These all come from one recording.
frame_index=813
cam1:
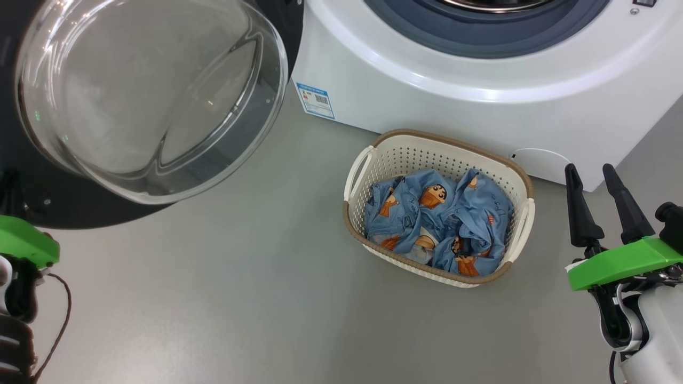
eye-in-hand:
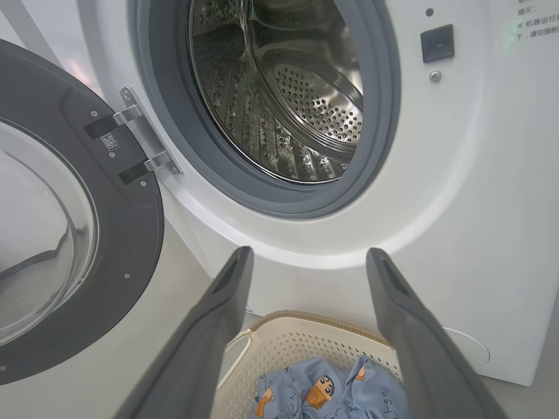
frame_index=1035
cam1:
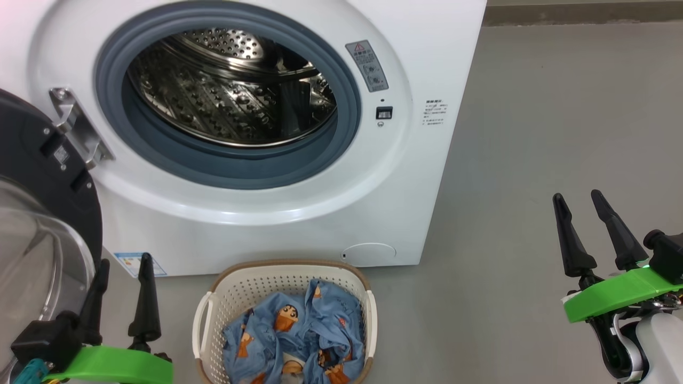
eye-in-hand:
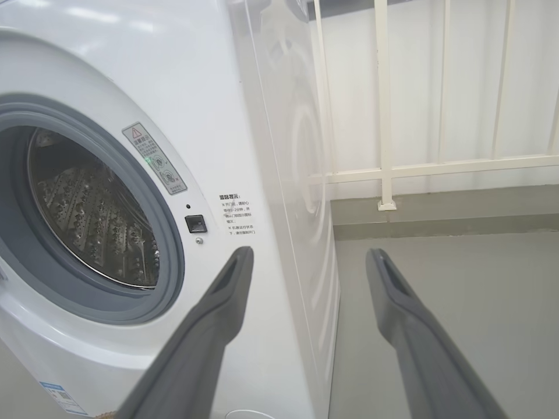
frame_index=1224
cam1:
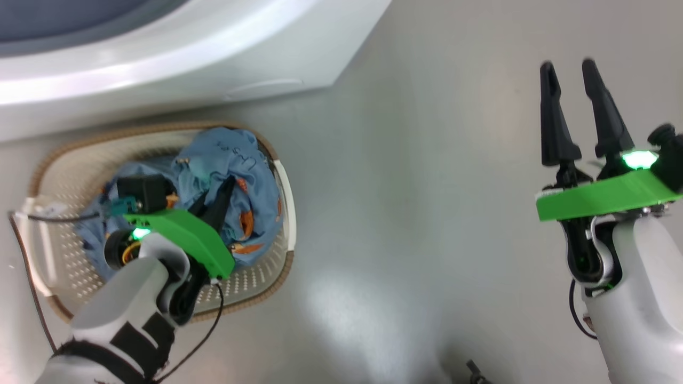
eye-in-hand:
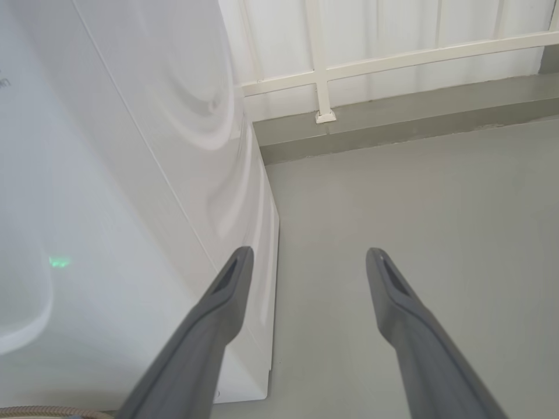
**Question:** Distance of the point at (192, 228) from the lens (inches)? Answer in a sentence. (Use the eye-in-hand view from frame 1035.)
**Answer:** Along the camera's viewing axis, the point at (192, 228) is 13.6 inches out.

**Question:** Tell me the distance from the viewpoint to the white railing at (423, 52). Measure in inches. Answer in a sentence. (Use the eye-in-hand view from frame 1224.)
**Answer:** The camera is separated from the white railing at (423, 52) by 37.5 inches.

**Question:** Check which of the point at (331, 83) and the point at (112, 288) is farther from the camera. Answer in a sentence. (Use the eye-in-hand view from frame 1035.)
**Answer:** Between the point at (331, 83) and the point at (112, 288), the more distant from the lens is the point at (331, 83).

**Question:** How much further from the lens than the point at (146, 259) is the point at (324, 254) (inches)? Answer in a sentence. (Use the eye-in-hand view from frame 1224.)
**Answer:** From the camera, the point at (324, 254) is more distant than the point at (146, 259) by 16.5 inches.

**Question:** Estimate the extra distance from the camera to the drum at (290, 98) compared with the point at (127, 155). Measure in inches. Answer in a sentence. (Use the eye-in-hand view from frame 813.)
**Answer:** Subtracting the depth of the point at (127, 155) from that of the drum at (290, 98) gives 10.4 inches.

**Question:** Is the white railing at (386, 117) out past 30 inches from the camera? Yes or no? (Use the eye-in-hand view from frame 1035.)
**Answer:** yes

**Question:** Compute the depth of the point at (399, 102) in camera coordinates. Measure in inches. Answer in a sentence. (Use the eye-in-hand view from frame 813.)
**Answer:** From where the picture was taken, the point at (399, 102) is about 9.9 inches away.

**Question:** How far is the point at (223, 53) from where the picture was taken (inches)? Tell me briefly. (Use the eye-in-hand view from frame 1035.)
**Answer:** The point at (223, 53) sits 9.6 inches from the camera.

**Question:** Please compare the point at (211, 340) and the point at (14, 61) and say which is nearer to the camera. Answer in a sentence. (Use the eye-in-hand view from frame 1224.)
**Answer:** In the comparison between the point at (211, 340) and the point at (14, 61), the closer to the camera is the point at (211, 340).

